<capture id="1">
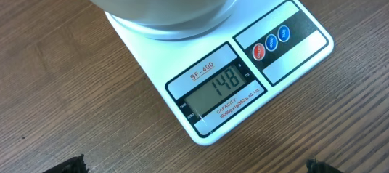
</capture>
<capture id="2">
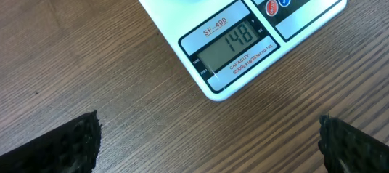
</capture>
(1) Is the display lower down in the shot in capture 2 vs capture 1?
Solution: no
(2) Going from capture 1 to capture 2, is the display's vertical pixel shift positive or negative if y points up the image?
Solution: positive
